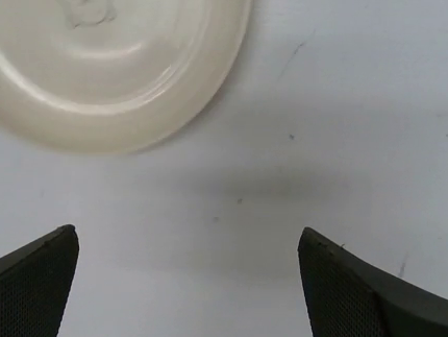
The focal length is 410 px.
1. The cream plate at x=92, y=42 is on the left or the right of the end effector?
left
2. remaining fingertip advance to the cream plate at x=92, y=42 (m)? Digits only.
0.157
